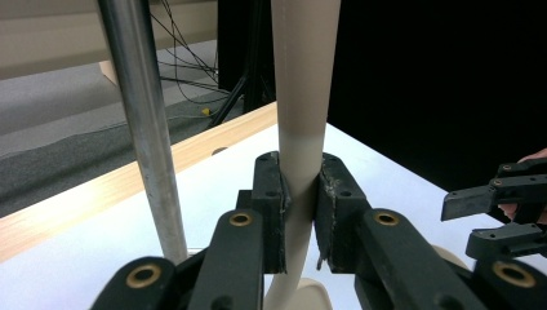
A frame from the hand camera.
need distance the point at column 203, row 30 to the point at column 74, row 185
Measure in m.

1.070 metres.

Is the point at column 358, row 120 set back farther from the camera than the point at column 165, row 88?

No.

Range to the point at column 137, row 128? Measure in m.

0.131 metres.

For the log: distance between the point at column 476, row 160 and the point at column 165, row 88? Measure in m.

1.698 metres.

Which of the two, the point at column 74, row 185 or the point at column 217, row 149, is further from the camera?

The point at column 74, row 185.

